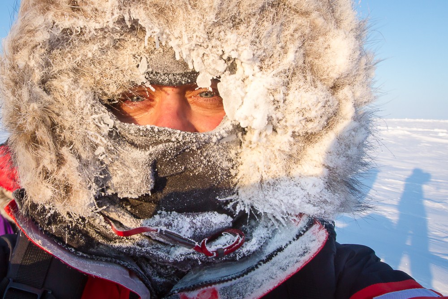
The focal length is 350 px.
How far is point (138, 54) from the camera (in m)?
0.351
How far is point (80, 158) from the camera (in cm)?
35.1
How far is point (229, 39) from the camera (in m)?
0.342
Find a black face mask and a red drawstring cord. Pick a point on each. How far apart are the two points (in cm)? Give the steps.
Black face mask: at (174, 170), depth ≈ 37.8 cm
Red drawstring cord: at (186, 240), depth ≈ 35.5 cm
Difference in the image plane ≈ 7.3 cm
Depth difference = 37.8 − 35.5 = 2.3 cm
Straight-line distance = √(difference in the image plane² + depth difference²) = √(7.3² + 2.3²) = 7.7 cm
